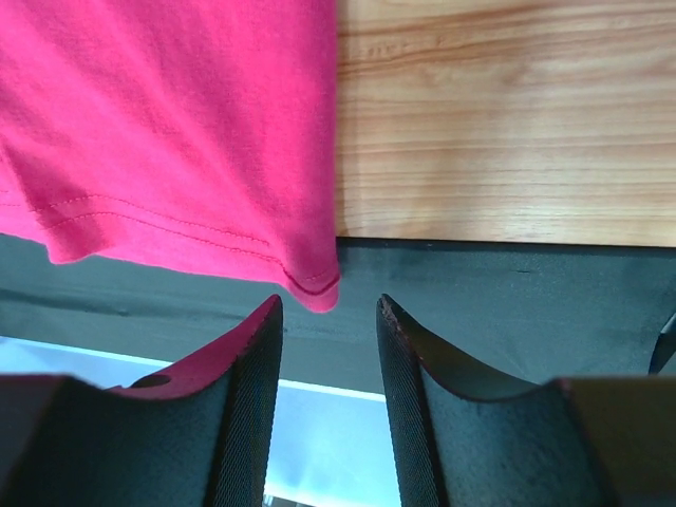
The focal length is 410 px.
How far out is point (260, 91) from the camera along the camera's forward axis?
0.10 metres

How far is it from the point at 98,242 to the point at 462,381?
0.465 feet

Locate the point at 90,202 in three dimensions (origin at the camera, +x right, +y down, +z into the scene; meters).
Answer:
(-0.089, -0.018, 0.148)

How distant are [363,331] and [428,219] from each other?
73 mm

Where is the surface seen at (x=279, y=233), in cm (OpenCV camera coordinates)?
(-1.7, -0.6, 13.1)

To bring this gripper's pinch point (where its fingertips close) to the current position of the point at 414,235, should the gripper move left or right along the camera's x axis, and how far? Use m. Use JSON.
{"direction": "right", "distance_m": 0.028}

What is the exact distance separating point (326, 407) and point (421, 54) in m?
0.23

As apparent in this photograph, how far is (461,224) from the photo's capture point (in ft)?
0.41

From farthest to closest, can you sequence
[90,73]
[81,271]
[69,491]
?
[81,271], [90,73], [69,491]

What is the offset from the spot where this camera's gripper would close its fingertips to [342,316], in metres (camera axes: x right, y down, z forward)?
(0.005, 0.008, 0.029)

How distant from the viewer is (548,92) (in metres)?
0.09

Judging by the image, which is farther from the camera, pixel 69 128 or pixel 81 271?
pixel 81 271

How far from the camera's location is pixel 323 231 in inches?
5.13

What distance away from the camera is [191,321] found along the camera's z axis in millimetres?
218

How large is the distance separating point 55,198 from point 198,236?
50 mm

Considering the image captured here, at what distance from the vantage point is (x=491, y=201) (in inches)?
4.58

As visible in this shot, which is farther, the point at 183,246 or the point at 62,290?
the point at 62,290

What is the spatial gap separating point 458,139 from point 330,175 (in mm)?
36

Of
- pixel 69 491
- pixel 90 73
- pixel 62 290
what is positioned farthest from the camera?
pixel 62 290

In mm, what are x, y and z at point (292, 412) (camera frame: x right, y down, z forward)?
(-29, 114, 290)

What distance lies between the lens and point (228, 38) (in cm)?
9.3

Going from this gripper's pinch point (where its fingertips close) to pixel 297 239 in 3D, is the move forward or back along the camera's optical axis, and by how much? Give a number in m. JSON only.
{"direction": "back", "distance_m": 0.018}

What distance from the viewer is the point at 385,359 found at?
12.6cm

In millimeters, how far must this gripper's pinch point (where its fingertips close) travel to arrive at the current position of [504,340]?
72

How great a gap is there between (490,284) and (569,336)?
0.04m

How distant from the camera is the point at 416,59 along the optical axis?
9.2 cm

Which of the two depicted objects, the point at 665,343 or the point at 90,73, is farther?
the point at 665,343
